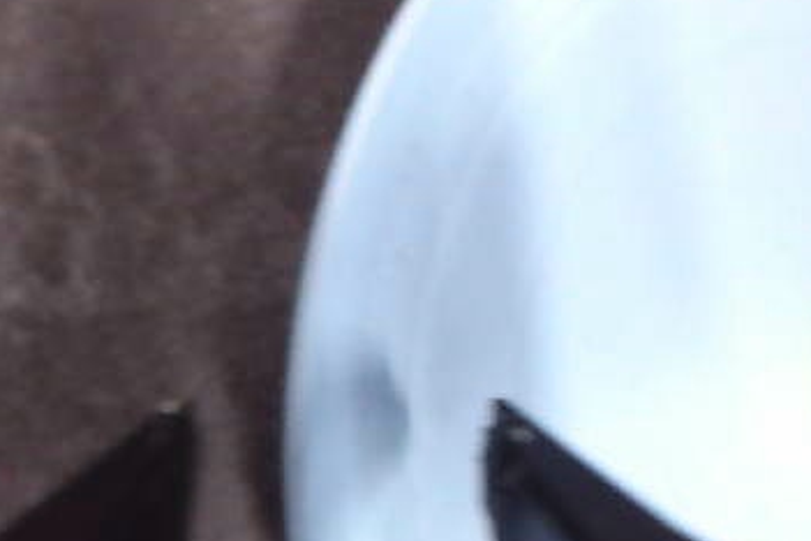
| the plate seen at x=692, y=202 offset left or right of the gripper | right 54 millimeters |
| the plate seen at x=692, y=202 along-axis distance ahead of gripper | 36 millimeters |
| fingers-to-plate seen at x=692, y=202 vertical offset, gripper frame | up 19 millimeters |
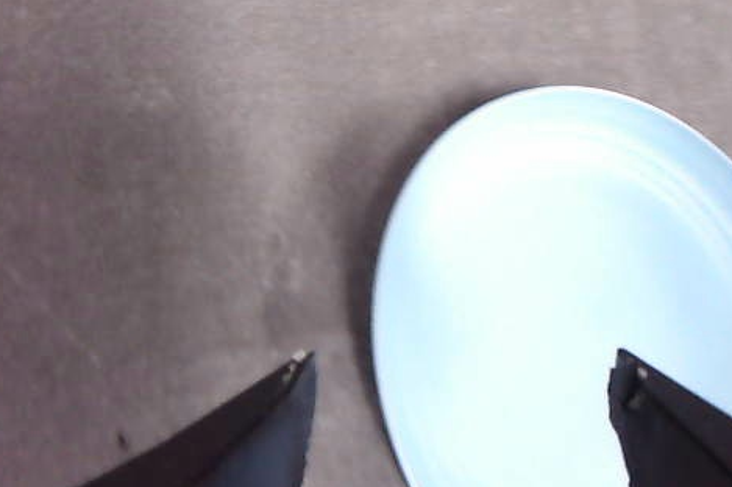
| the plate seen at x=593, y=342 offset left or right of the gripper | right 51 millimeters |
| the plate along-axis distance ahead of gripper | 134 millimeters |
